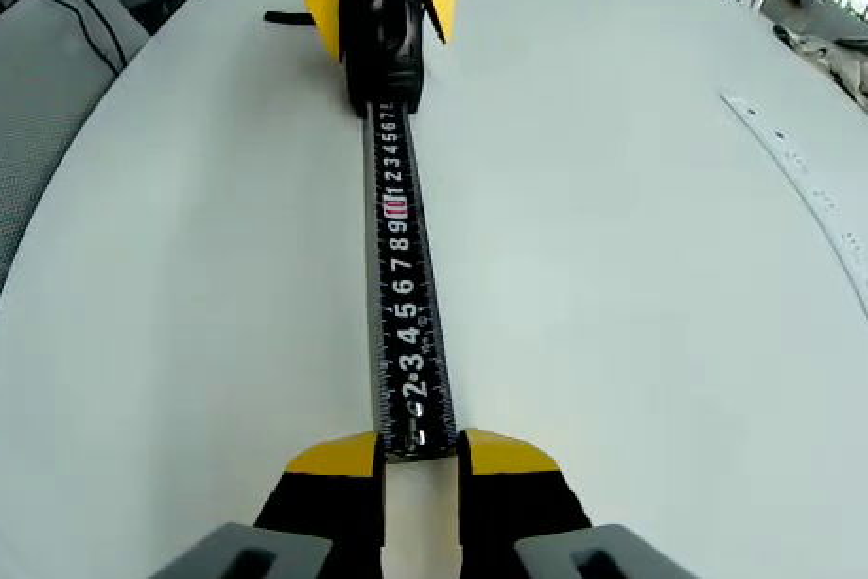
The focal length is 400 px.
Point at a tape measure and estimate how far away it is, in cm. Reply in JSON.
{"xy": [415, 417], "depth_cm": 11.6}
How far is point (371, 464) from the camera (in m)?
0.09
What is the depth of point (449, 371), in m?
0.14
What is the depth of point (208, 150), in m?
0.22
